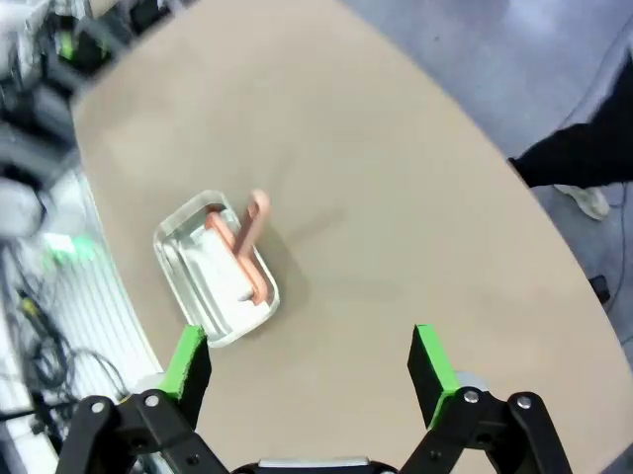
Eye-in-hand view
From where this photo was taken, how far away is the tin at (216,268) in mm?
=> 508
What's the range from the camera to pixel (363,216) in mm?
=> 480
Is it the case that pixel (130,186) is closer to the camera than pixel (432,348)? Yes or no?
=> no
